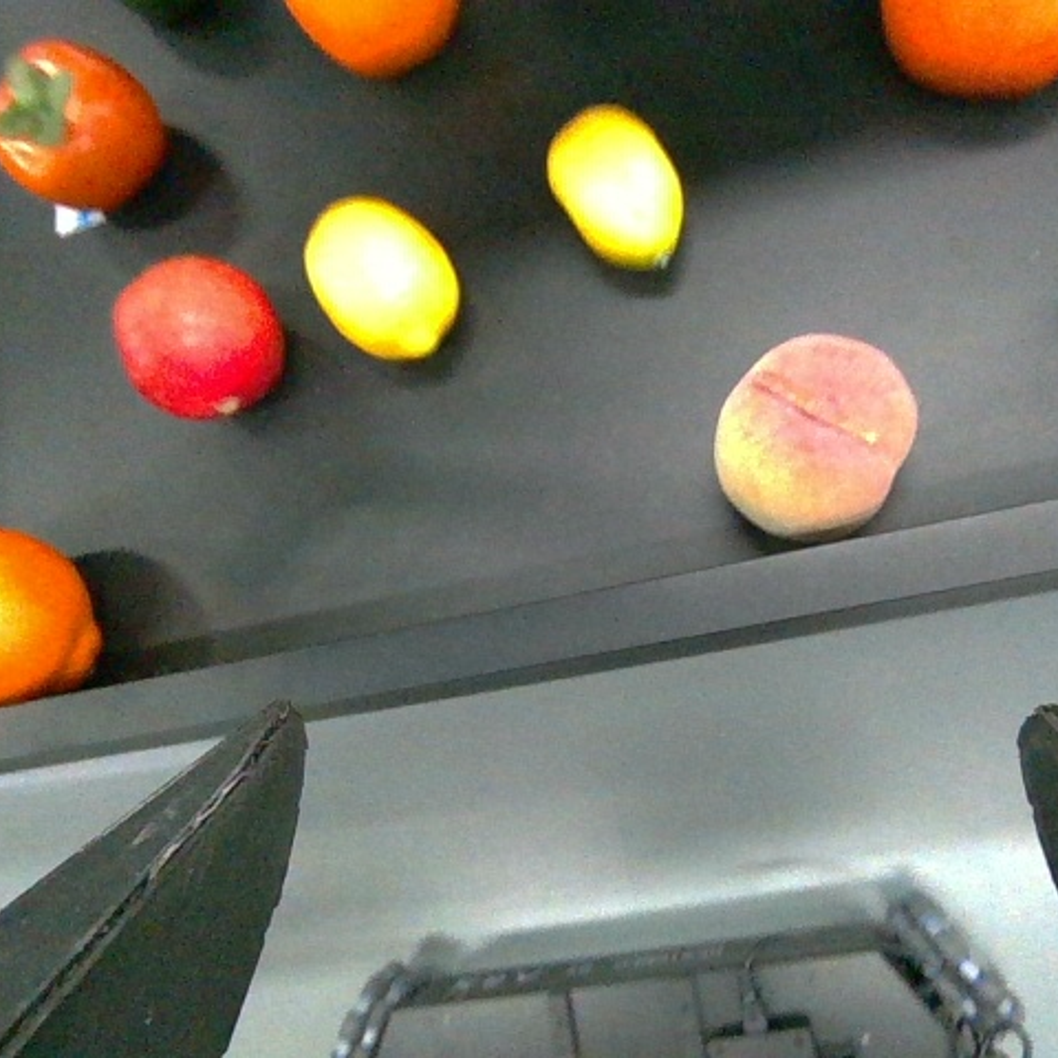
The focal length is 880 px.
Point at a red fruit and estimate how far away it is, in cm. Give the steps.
Location: (199, 336)
Endpoints: (166, 261), (232, 415)
Size in pixels = sqrt((232 - 166)^2 + (415 - 261)^2) = 168 px
Actual size ≈ 7.8 cm
Depth = focal length * actual size / size in pixels = 880 * 7.8 / 168 = 40.9 cm
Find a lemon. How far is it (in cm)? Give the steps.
Location: (618, 188)
Endpoints: (573, 116), (668, 262)
Size in pixels = sqrt((668 - 573)^2 + (262 - 116)^2) = 174 px
Actual size ≈ 8.5 cm
Depth = focal length * actual size / size in pixels = 880 * 8.5 / 174 = 43.0 cm
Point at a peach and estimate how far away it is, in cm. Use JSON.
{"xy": [816, 435], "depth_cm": 34.1}
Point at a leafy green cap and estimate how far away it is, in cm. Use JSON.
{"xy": [36, 106], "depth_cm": 46.7}
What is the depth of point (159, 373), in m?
0.417
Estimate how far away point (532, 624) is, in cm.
35.8
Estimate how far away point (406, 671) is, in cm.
37.1
